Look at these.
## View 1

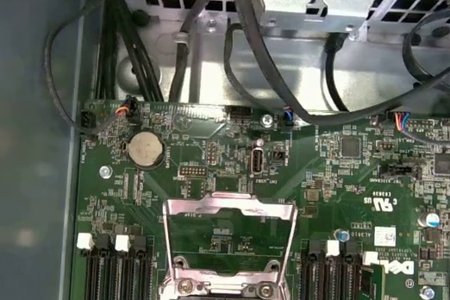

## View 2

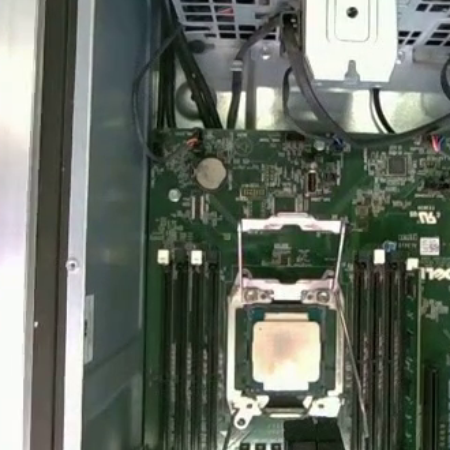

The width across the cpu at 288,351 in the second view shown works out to four centimetres.
